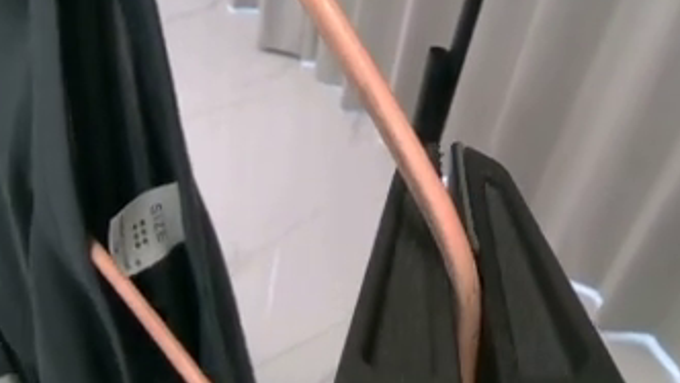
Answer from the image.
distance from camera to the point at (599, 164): 141.1 centimetres
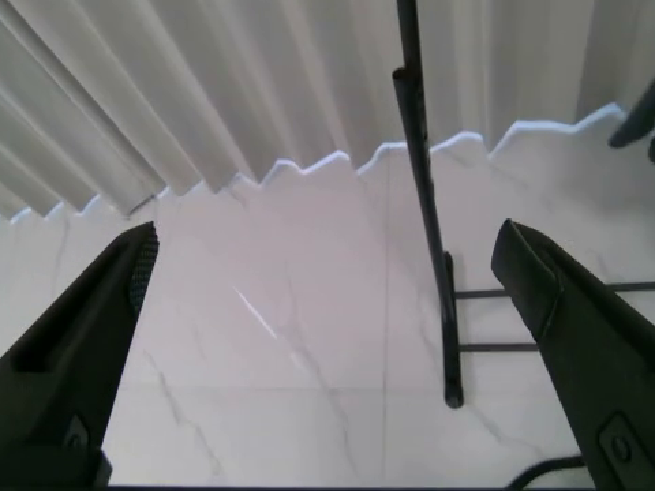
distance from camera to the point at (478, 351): 108.9 centimetres
